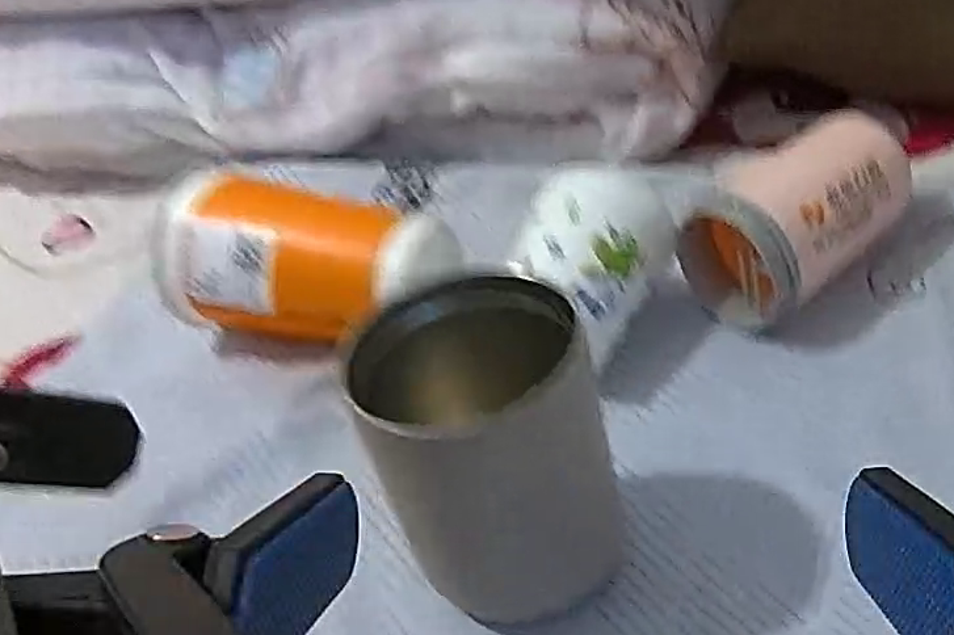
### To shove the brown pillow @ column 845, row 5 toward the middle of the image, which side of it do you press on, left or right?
right

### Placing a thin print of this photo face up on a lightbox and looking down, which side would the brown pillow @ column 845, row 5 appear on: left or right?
right

